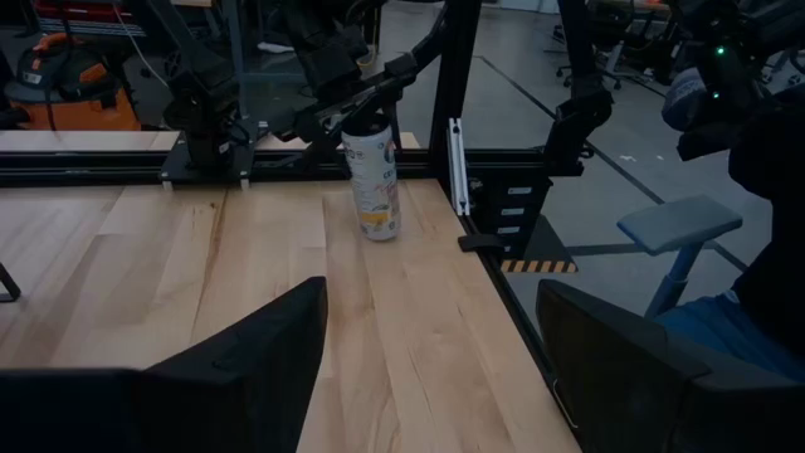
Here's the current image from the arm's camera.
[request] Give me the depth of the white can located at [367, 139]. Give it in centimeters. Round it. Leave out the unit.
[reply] 45
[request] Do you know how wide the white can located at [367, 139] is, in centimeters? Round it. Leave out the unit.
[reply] 5
